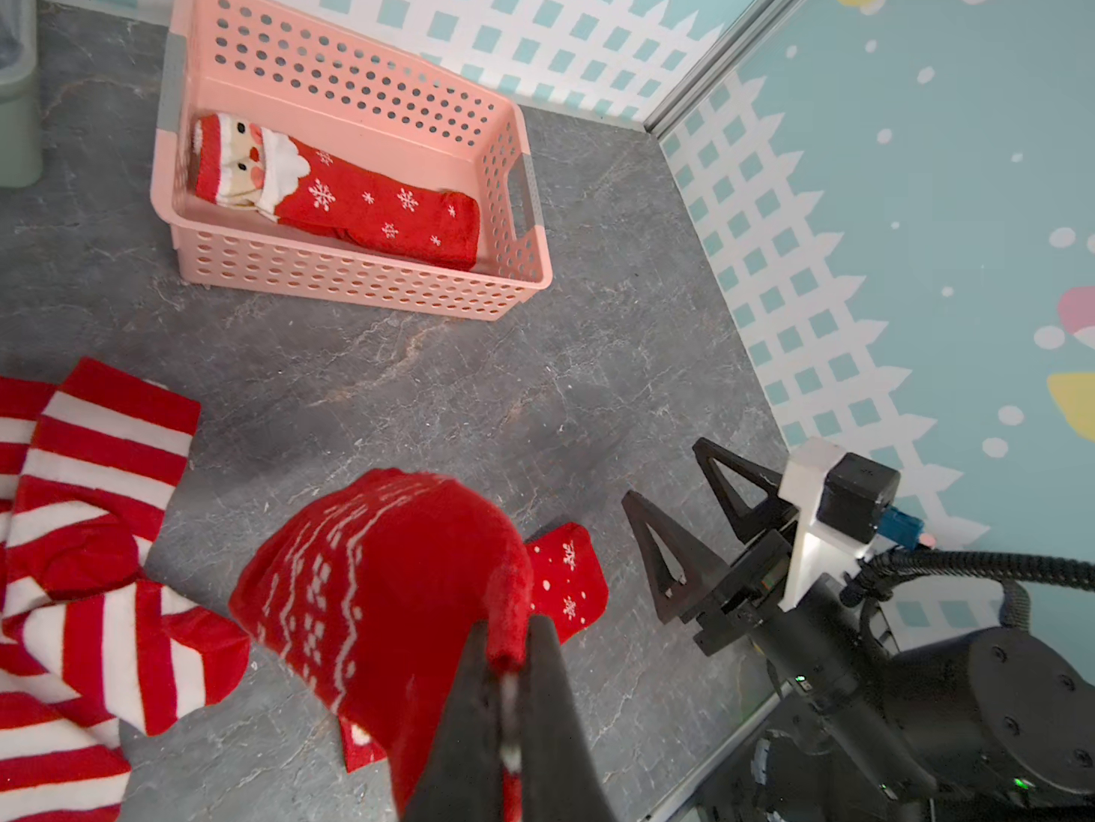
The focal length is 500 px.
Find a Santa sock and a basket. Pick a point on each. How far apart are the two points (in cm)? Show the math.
Santa sock: at (258, 169), depth ≈ 40.4 cm
Basket: at (263, 62), depth ≈ 43.0 cm
Gap in the image plane ≈ 9.5 cm
Depth gap = 43.0 - 40.4 = 2.6 cm
Straight-line distance = √(gap in the image plane² + depth gap²) = √(9.5² + 2.6²) = 9.8 cm
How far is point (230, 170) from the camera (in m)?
0.387
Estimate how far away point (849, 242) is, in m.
0.655
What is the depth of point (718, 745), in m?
0.468
